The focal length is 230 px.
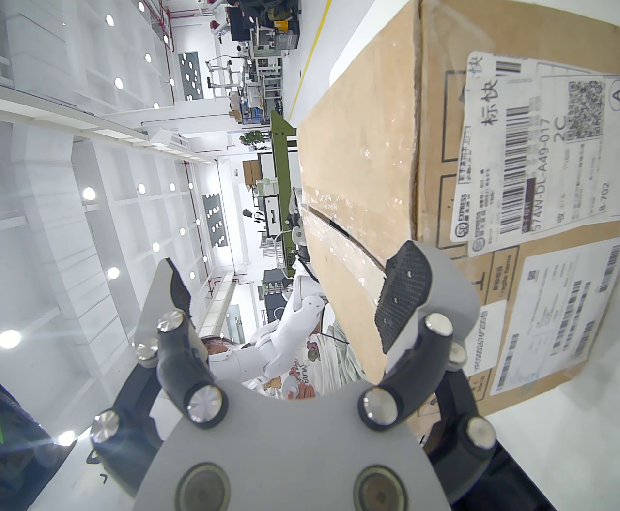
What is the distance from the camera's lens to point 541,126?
90 millimetres

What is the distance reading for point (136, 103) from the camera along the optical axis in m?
5.019

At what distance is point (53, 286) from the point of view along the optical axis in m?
3.516

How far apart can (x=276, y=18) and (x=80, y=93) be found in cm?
360.1

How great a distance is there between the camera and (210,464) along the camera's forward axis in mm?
48

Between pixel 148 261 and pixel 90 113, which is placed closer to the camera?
pixel 90 113

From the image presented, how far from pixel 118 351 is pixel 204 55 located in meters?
7.213

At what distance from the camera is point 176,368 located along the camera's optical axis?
0.066m

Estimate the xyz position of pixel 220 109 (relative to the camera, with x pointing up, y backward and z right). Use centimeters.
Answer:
(328.4, -540.3, -199.4)

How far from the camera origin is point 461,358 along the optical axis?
7.4cm

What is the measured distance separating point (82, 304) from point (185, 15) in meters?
7.131

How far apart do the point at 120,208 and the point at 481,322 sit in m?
5.956

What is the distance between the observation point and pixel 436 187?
0.094 m

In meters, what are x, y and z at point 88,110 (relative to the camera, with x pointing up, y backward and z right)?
(2.487, -3.907, -3.919)

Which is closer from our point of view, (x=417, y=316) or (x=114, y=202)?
(x=417, y=316)

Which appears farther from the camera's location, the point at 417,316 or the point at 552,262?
the point at 552,262

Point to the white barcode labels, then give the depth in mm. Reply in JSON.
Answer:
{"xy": [527, 158], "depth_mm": 94}

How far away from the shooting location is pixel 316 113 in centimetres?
22.6
